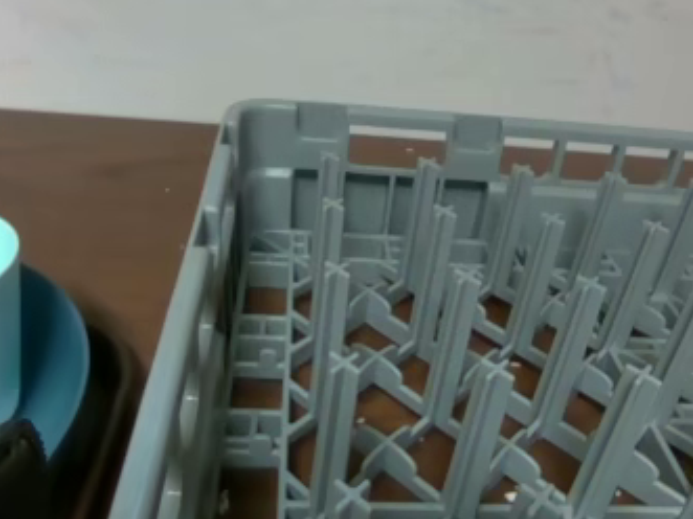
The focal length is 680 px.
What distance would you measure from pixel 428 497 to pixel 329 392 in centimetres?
8.6

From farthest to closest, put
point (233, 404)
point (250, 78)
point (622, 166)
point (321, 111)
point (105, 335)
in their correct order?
point (250, 78) > point (622, 166) > point (321, 111) > point (105, 335) > point (233, 404)

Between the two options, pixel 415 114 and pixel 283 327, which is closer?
pixel 283 327

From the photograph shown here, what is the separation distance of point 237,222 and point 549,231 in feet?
0.545

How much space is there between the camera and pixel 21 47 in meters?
0.559

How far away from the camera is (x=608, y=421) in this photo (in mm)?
254

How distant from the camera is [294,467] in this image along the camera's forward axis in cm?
29.3

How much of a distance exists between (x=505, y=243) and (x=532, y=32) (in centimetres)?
25.6

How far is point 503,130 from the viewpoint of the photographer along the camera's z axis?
15.86 inches

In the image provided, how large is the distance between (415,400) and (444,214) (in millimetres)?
90

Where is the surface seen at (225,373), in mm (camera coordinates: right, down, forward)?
(-55, 52, 314)

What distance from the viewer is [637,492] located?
0.967 feet

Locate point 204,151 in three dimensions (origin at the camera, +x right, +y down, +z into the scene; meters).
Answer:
(-0.116, -0.089, 0.555)

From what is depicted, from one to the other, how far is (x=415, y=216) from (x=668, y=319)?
0.161 metres

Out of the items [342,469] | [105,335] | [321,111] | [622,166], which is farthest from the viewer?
[622,166]

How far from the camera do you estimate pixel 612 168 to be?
421 millimetres

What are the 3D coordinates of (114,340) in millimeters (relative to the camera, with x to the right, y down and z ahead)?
(-120, 41, 356)

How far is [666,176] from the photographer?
427 millimetres

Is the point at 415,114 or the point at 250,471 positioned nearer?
the point at 250,471

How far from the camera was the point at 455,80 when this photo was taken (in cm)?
59.8

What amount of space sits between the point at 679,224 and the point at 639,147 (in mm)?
55

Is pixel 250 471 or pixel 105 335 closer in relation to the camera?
pixel 250 471

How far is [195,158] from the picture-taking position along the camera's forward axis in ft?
1.780
